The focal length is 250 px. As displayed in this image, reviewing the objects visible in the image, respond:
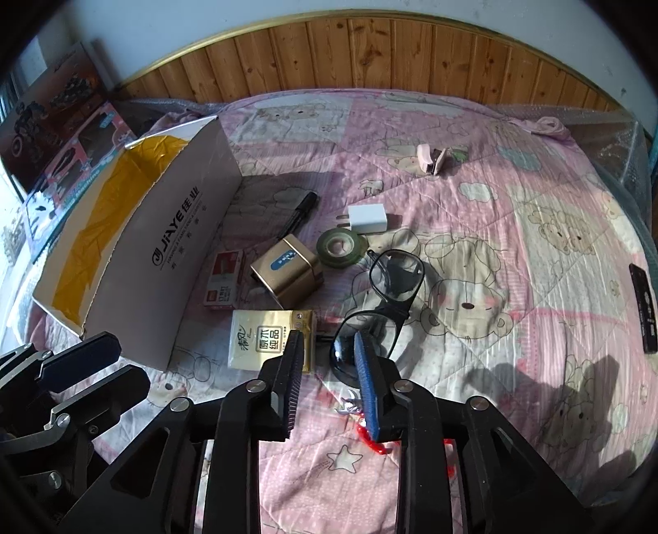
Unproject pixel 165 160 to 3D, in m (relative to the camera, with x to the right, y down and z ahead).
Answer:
(-0.275, -0.192, 0.340)

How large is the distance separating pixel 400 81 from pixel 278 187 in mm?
425

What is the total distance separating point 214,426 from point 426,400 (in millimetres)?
65

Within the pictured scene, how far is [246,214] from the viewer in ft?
1.094

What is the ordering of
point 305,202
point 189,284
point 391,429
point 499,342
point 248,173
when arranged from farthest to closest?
point 248,173 → point 305,202 → point 189,284 → point 499,342 → point 391,429

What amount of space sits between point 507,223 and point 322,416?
327mm

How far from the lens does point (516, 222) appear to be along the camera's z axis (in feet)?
0.909

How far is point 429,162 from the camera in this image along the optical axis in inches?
12.62

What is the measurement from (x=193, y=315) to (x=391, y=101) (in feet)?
1.909

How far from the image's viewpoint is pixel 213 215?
30.9 cm

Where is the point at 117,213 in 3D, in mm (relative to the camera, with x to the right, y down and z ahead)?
(-373, -104, 331)

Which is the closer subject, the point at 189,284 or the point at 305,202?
the point at 189,284

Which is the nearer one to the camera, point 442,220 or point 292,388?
point 292,388

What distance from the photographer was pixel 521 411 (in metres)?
0.165

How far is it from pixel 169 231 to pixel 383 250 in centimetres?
23.4

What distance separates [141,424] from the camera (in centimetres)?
19.2

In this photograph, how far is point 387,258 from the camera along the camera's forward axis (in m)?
0.270

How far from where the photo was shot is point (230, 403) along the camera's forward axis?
0.221 ft

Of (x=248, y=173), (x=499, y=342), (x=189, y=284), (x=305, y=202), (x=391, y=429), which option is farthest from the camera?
(x=248, y=173)

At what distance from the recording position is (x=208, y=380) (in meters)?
0.223

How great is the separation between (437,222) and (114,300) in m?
0.357

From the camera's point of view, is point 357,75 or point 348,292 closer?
point 348,292

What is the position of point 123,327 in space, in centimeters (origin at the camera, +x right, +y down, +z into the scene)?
(-18.4, 5.0, 17.2)
